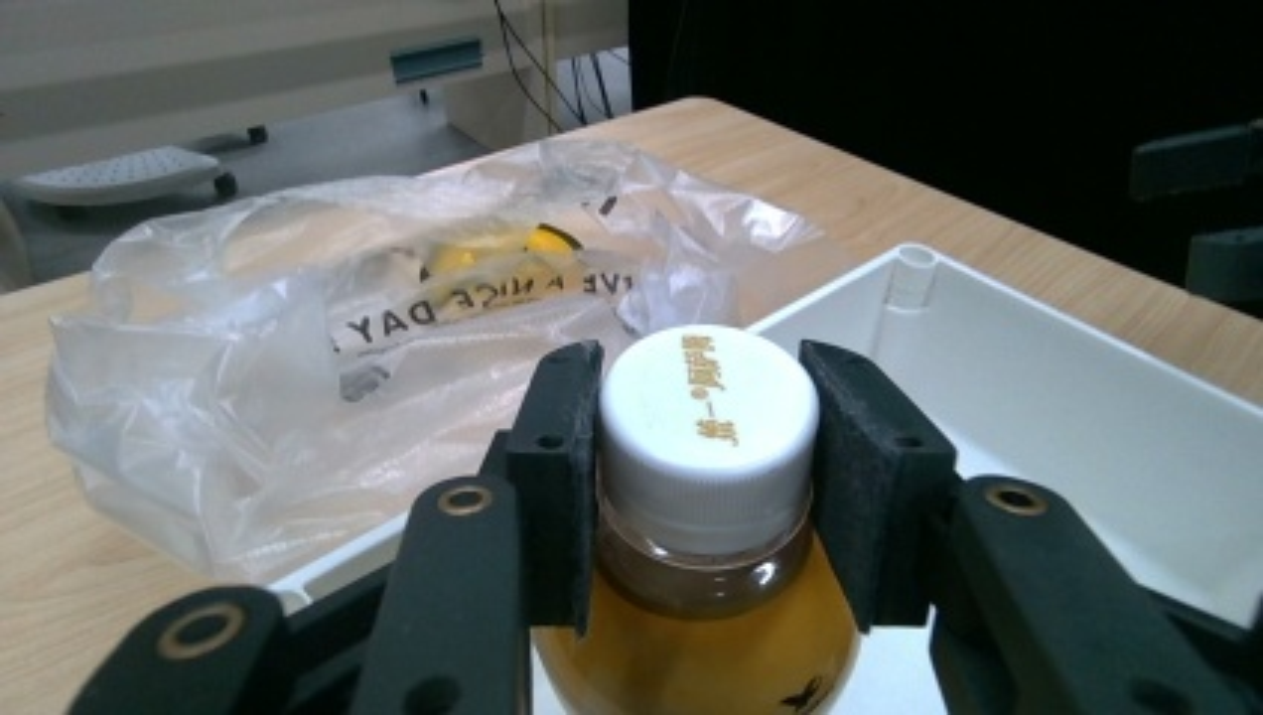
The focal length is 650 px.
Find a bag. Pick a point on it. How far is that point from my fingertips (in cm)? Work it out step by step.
Where the fingertips would meet: at (687, 400), depth ≈ 11.4 cm
Bag: at (314, 335), depth ≈ 28.4 cm
Forward = object depth − fingertip depth = 28.4 − 11.4 = 17.0 cm
Right of the fingertips ≈ -15.0 cm
Down from the fingertips ≈ -1.8 cm
Total distance = √(forward² + right² + down²) = √(17.0² + (-15.0)² + (-1.8)²) = 22.7 cm
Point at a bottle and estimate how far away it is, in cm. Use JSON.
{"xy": [722, 624], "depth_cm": 8.0}
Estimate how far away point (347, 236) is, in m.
0.325
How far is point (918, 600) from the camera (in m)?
0.074
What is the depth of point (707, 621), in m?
0.080
